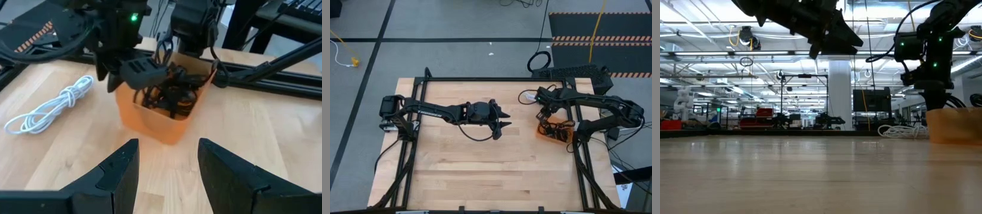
Prompt: Tell me how much farther the gripper must advance to line up with the orange tray located at column 162, row 119. Tell me briefly.
Response: 19.1 centimeters along the approach axis.

Prompt: Follow the gripper's pointing line: does it get within 4 centimeters of the orange tray located at column 162, row 119? Write 1 for yes and 0 for no.
Response: 0

